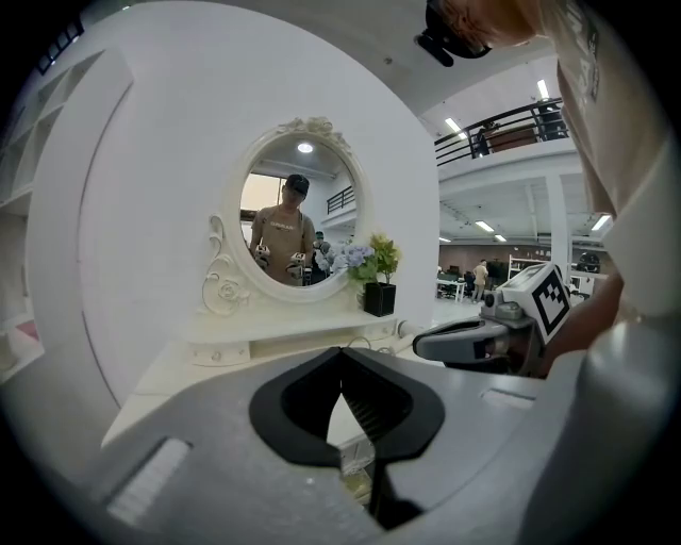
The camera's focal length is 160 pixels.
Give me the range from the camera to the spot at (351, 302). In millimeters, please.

662 mm.

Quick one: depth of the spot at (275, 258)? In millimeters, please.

530 mm.

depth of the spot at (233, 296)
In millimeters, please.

445 mm.

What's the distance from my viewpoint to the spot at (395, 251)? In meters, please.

0.614 m.

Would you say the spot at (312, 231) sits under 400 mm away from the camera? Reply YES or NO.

NO.

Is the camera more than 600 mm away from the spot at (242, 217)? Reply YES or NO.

NO.

